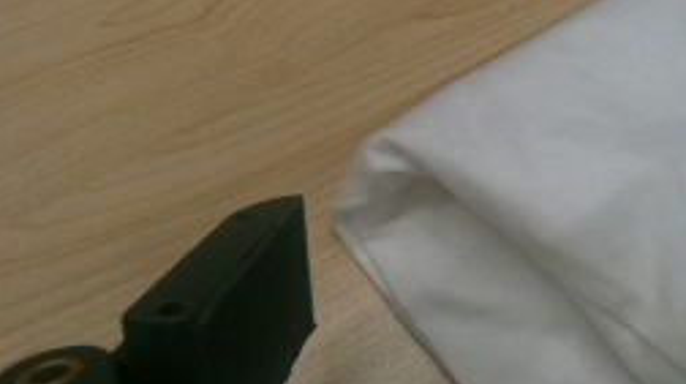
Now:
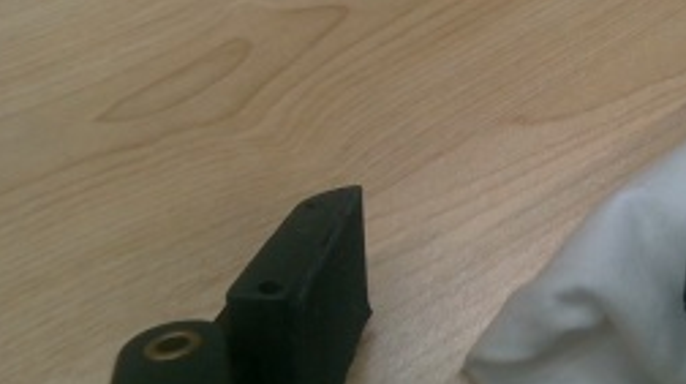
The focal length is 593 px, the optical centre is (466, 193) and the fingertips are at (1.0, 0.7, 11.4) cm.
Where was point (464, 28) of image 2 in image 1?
out of view
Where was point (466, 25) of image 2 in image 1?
out of view
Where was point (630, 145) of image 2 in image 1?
[509, 31]
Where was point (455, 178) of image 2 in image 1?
[372, 57]
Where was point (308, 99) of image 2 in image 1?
[260, 6]
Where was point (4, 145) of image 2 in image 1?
[28, 44]
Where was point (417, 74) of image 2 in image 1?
out of view
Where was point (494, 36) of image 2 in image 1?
out of view
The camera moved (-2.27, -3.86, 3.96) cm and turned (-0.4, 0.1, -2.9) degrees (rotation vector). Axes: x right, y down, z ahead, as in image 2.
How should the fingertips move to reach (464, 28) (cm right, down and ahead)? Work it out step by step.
In image 1: out of view, so can't triangulate
Depth by eye ≈ 15.0 cm
Right of the camera = (x - centre x) × depth / focal length = (464 - 466) × 15.0 / 593 = -0.1 cm
Down from the camera = (y - centre y) × depth / focal length = (28 - 193) × 15.0 / 593 = -4.2 cm
From the fingertips = (right, down, depth) - fingertips = (-0.1, -4.2, 15.0) - (1.0, 0.7, 11.4) = (-1.1, -4.9, 3.6) cm
Between the fingers? no
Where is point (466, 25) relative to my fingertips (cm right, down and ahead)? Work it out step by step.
In image 1: out of view, so can't triangulate
Depth by eye ≈ 15.1 cm
Right of the camera = (x - centre x) × depth / focal length = (466 - 466) × 15.1 / 593 = 0.0 cm
Down from the camera = (y - centre y) × depth / focal length = (25 - 193) × 15.1 / 593 = -4.3 cm
From the fingertips = (right, down, depth) - fingertips = (0.0, -4.3, 15.1) - (1.0, 0.7, 11.4) = (-1.0, -5.0, 3.7) cm
Between the fingers? no
